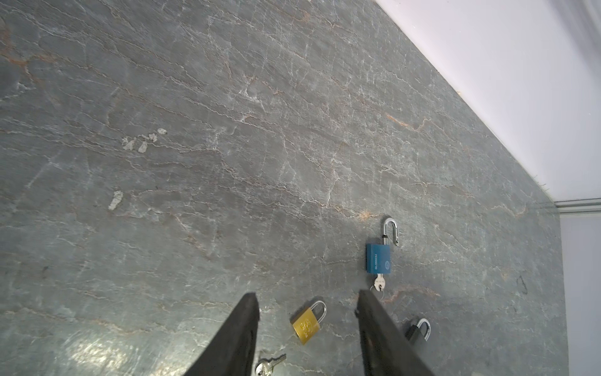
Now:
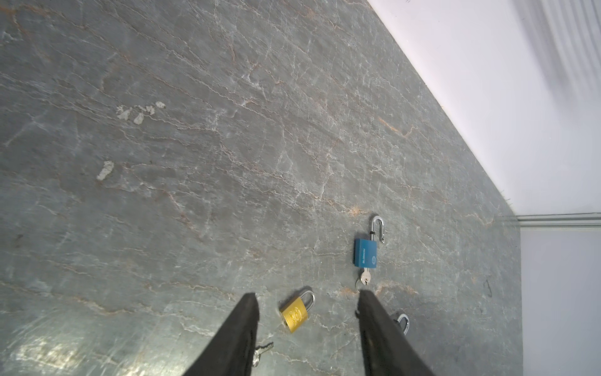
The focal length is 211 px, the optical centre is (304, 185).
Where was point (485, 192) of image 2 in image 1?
[514, 180]
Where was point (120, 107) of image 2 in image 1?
[125, 139]
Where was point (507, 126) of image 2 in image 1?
[536, 105]
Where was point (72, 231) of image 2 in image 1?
[89, 259]
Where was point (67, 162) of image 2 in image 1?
[81, 196]
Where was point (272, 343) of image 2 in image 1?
[285, 355]
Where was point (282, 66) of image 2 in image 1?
[279, 76]
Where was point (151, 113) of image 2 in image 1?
[154, 140]
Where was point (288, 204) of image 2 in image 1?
[293, 215]
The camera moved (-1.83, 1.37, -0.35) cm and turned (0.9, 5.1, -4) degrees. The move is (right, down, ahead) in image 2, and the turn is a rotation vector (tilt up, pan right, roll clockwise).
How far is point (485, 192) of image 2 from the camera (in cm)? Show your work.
Same point in image 1: (514, 180)
Lens distortion: small
With the camera's turn undone = (514, 180) rotated by (-0.9, -5.1, 4) degrees = (479, 196)
Shift in x = 479 − 485 = -6 px, too small to triangulate
Estimated depth ≈ 58.1 cm
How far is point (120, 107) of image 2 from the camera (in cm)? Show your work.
Same point in image 1: (125, 139)
Lens distortion: small
With the camera's turn undone = (125, 139) rotated by (-0.9, -5.1, 4) degrees = (95, 125)
Shift in x = 95 − 120 = -25 px
Pixels from centre = 95 − 304 = -209 px
Depth = (focal length × move right − pixels from centre × move ahead) ÷ shift = (211 × (-1.83) − (-209) × (-0.35)) ÷ (-25) = (-386.13 − 73.15) ÷ (-25) = -459.28 ÷ (-25) = 18.4 cm
